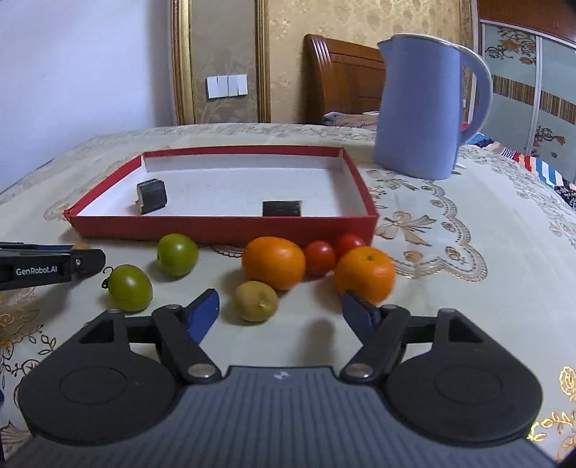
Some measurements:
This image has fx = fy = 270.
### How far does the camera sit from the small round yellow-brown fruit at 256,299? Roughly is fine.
Around 16 centimetres.

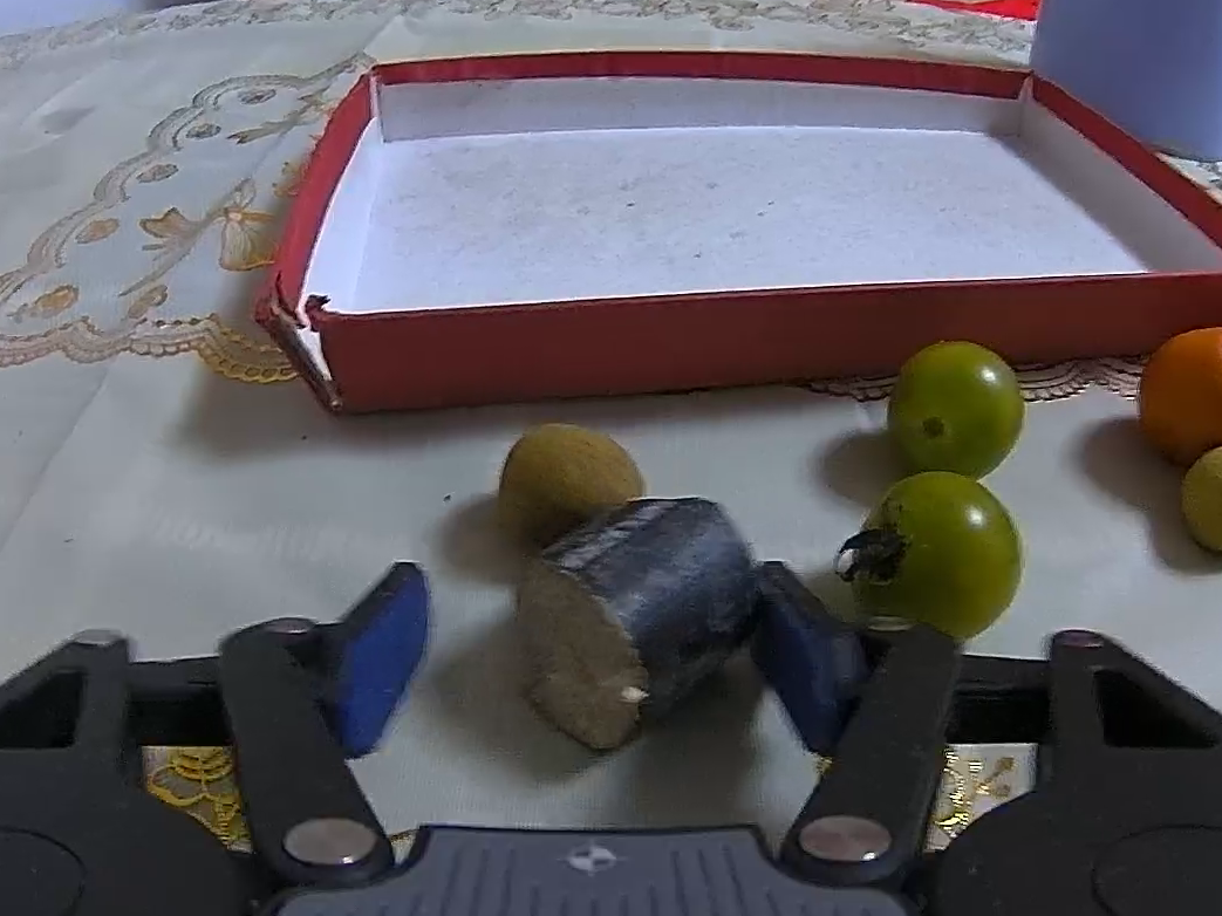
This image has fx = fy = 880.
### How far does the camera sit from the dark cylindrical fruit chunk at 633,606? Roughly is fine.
Around 13 centimetres.

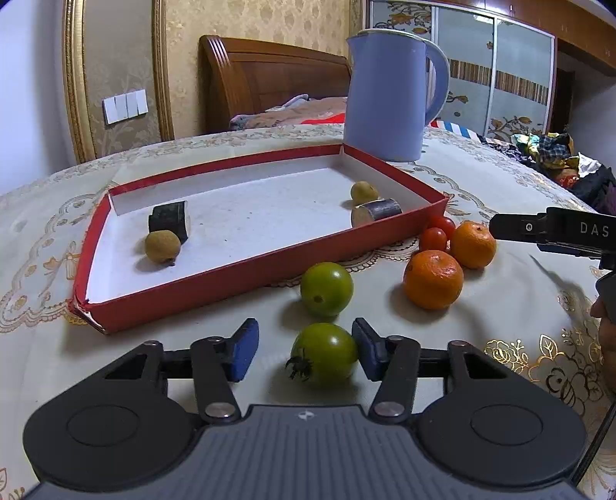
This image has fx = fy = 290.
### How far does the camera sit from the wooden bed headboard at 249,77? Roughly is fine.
Around 119 centimetres.

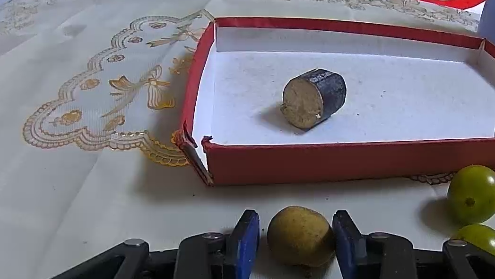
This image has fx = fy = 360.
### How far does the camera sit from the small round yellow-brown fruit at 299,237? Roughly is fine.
Around 14 centimetres.

